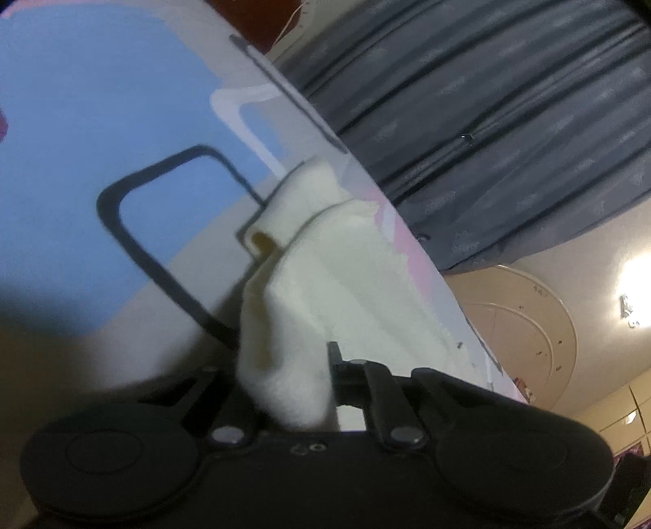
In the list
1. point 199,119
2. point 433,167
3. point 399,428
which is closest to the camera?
point 399,428

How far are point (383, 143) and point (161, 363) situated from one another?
121.7cm

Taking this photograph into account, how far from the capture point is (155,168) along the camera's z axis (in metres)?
0.135

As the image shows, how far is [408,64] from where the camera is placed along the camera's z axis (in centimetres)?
90.7

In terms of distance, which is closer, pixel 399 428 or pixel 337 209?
pixel 399 428

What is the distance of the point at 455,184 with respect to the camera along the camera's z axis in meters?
1.116

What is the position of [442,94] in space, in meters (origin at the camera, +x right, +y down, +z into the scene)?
(0.485, -0.707, 0.962)

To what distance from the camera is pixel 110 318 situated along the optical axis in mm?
88

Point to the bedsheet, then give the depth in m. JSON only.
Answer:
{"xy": [101, 121], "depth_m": 0.114}

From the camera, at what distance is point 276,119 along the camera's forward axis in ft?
0.917

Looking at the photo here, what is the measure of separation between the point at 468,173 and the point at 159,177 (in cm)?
122.5

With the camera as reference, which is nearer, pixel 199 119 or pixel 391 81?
pixel 199 119

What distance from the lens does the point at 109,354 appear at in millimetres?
82

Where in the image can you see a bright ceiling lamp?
(639, 276)

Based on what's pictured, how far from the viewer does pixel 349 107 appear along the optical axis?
1.047m

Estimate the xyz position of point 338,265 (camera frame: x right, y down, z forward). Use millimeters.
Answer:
(13, -6, 204)

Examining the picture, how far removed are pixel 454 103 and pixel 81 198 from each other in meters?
1.270

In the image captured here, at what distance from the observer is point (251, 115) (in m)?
0.244

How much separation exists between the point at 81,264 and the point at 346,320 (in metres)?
0.142

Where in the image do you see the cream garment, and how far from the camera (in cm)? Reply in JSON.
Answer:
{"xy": [325, 285], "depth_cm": 18.0}
